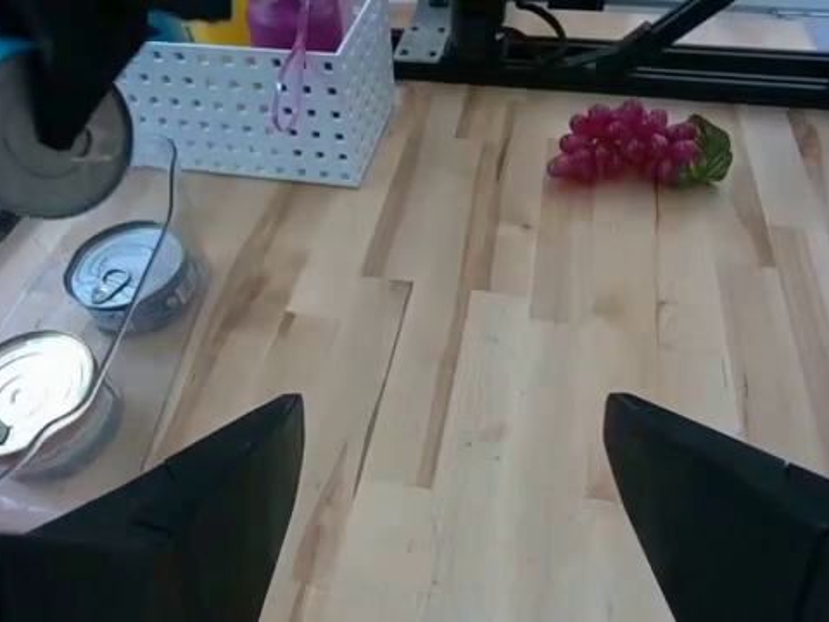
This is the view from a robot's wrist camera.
what's the side-to-side gap from the fingers to the round metal can seen at column 19, row 389
[A] left: 0.242 m
[B] right: 0.242 m
A
Determine the axial distance between the fingertips and the round metal can seen at column 19, row 389.
[A] 0.049 m
[B] 0.098 m
[C] 0.397 m
[D] 0.198 m
D
